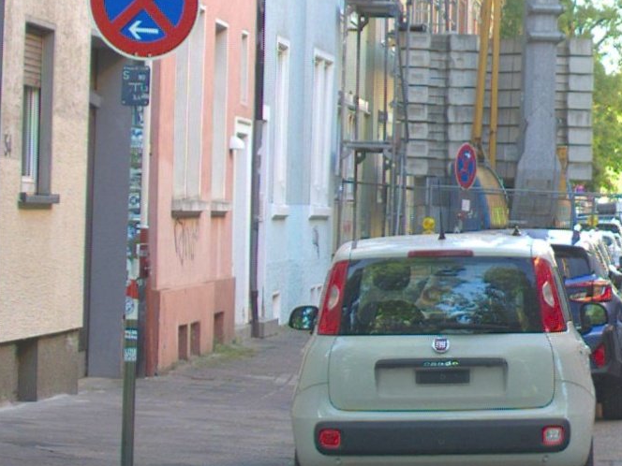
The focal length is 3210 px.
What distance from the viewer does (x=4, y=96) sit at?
22929 mm

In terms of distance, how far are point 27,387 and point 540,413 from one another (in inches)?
288

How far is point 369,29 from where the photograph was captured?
150 ft

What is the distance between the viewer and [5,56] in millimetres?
22916

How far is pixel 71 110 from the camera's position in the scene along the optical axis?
81.9 feet

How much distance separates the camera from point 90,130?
25332 mm

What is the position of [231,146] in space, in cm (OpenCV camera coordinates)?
(-79, -87, 3241)

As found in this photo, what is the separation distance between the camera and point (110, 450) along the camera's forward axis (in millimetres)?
19714

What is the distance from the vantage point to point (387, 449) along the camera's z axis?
54.9 ft

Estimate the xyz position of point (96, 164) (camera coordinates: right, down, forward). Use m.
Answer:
(-1.71, -0.55, 25.73)

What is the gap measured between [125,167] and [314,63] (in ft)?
41.3

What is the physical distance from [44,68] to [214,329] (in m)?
8.10

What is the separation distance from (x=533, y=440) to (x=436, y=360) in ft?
2.15

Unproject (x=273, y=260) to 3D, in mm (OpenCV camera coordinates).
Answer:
(-437, 323, 37488)

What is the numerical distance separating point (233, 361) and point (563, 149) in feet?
63.2

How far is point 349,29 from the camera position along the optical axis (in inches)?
1724

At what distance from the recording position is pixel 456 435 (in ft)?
54.5
